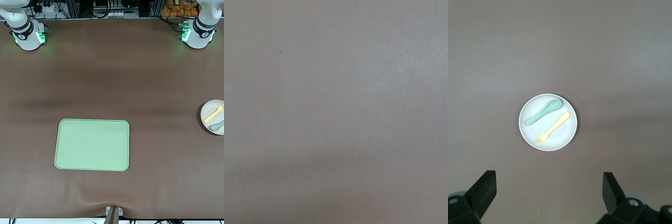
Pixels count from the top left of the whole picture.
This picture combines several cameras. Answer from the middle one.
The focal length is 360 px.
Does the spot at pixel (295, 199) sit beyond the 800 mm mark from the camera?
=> No
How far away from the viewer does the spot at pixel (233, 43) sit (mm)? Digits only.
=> 625
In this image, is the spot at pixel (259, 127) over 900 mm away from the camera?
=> No
